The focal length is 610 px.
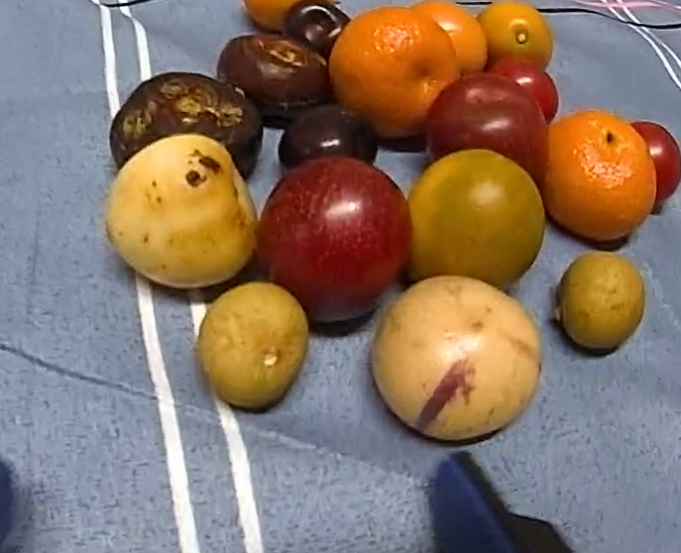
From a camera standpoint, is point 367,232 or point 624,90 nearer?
point 367,232

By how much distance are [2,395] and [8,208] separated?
0.210 feet

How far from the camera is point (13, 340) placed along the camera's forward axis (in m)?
0.133

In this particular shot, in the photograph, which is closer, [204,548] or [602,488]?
[204,548]

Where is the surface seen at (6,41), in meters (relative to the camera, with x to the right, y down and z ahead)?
(-0.134, -0.100, 0.212)

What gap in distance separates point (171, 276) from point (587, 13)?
1.017 ft

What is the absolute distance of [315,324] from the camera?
15.6cm

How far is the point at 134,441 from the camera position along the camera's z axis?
124 millimetres

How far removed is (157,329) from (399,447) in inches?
2.59

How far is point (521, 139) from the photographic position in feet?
0.582

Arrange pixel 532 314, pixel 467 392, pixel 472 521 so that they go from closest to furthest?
pixel 472 521, pixel 467 392, pixel 532 314

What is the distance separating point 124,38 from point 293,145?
0.332 feet

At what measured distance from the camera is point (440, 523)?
11.5 cm

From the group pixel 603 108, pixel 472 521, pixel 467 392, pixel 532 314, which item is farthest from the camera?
pixel 603 108

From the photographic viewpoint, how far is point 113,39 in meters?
0.219

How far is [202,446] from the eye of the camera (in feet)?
0.417

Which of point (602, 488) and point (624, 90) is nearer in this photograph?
point (602, 488)

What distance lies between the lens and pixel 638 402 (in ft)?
0.516

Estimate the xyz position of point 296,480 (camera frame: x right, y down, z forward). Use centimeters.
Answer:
(-0.8, 4.4, 12.6)

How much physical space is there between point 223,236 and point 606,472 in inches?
4.48

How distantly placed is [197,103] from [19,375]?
0.307ft

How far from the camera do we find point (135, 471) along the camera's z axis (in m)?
0.120

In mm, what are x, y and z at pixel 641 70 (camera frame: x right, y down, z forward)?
(172, -112, 296)
